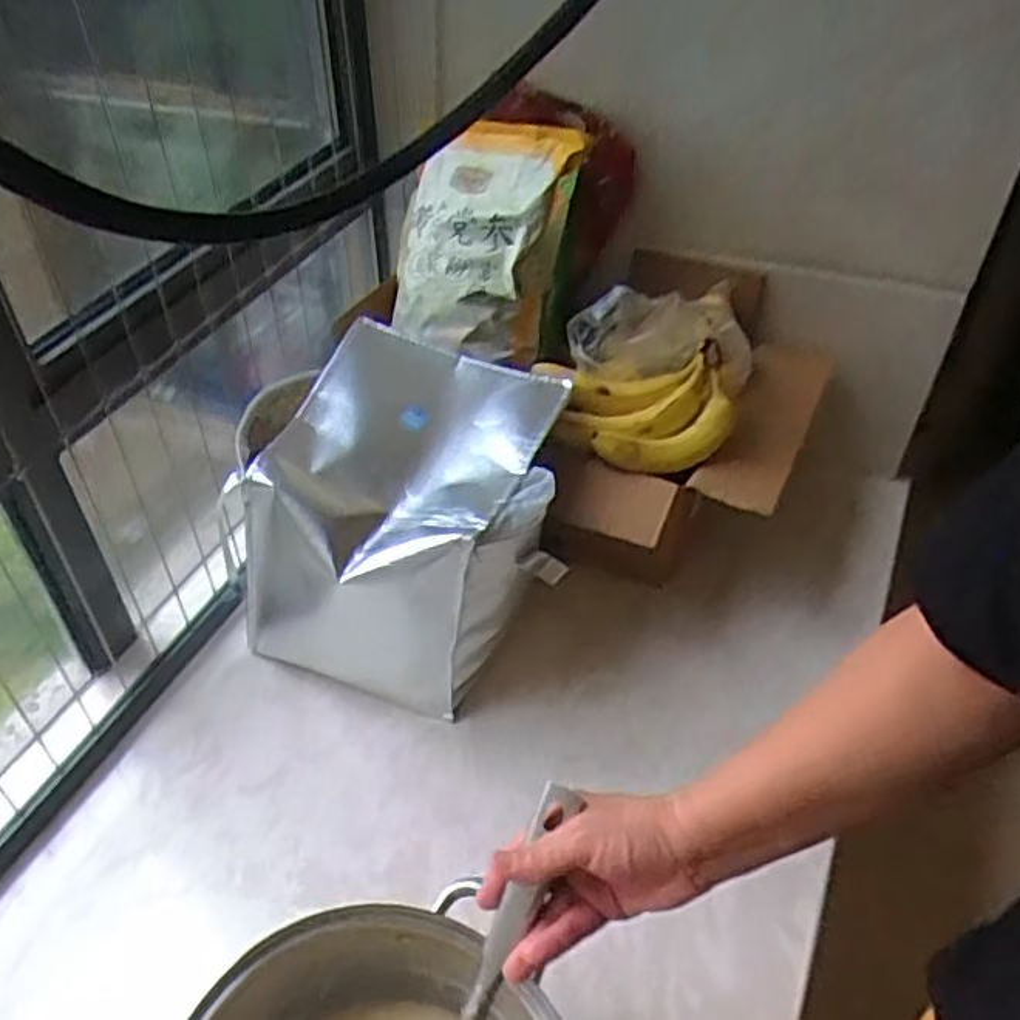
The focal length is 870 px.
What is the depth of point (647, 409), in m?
0.97
